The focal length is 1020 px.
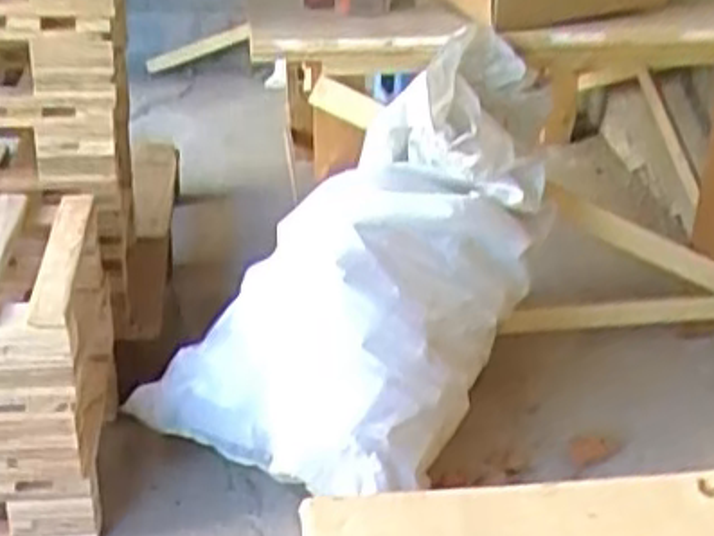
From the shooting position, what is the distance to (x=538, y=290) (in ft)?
6.33

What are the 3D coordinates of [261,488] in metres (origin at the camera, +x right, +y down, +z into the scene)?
(-0.146, 0.338, 1.561)

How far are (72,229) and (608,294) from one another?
3.402ft

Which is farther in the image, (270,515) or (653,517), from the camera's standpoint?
(270,515)

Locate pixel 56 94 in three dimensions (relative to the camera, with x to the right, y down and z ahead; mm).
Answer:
(-452, -261, 1548)

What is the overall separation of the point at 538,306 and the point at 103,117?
2.930ft

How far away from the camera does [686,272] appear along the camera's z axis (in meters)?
2.03

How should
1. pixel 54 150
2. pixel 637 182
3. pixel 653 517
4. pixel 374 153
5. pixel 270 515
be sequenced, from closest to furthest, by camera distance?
pixel 653 517 < pixel 270 515 < pixel 54 150 < pixel 374 153 < pixel 637 182

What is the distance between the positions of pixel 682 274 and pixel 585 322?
0.22m

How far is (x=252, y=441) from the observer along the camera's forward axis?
1.55 meters

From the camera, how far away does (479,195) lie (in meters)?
1.78

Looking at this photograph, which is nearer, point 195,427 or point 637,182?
point 195,427

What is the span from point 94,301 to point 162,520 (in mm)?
380

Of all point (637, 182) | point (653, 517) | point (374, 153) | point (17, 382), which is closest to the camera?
point (653, 517)

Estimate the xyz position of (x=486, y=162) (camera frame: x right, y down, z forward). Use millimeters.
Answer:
(218, -177, 1716)

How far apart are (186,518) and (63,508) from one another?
179 mm

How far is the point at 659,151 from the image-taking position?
9.192 feet

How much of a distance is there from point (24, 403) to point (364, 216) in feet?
2.07

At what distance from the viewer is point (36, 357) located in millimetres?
1309

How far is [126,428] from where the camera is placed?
5.440 ft

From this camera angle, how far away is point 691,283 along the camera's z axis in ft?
6.71

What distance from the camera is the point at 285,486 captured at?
1.51 meters

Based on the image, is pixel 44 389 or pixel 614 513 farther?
pixel 44 389
